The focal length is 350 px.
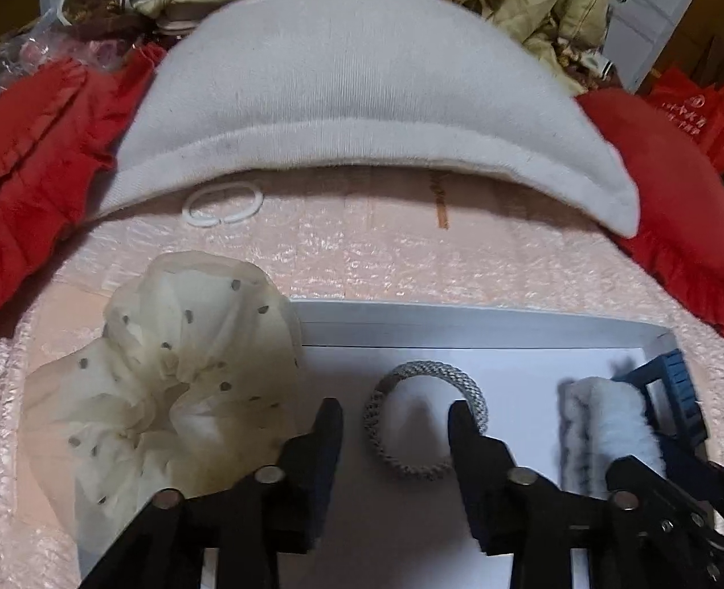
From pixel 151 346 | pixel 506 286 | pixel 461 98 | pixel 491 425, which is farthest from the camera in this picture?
pixel 506 286

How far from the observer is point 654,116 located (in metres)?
0.285

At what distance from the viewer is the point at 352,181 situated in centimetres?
23.4

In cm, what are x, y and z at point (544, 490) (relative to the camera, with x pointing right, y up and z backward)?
(4.2, -4.5, -6.4)

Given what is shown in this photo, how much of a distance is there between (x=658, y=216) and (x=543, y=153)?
0.575 feet

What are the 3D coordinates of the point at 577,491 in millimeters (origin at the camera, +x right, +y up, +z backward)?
(103, -93, -126)

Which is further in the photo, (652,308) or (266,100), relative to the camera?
(652,308)

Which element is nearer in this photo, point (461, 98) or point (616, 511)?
point (616, 511)

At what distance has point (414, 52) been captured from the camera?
17.5 cm

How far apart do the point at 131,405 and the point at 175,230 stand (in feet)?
0.422

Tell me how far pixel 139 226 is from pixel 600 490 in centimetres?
28.4

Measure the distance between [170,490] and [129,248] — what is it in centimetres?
15.5

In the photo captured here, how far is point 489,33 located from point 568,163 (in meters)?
0.124

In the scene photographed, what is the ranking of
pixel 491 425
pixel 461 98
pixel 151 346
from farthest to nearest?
1. pixel 461 98
2. pixel 491 425
3. pixel 151 346

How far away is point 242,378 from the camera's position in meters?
0.113

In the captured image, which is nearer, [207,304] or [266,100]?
[207,304]

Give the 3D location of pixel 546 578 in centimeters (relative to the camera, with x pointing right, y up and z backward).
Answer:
(3.1, -4.9, -4.0)

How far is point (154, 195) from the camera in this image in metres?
0.174

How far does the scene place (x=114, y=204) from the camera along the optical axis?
16.5cm

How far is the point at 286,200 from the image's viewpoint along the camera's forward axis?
0.710 feet

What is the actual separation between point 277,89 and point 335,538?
221 millimetres

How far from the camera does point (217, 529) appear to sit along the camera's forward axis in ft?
0.208

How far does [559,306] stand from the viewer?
204mm
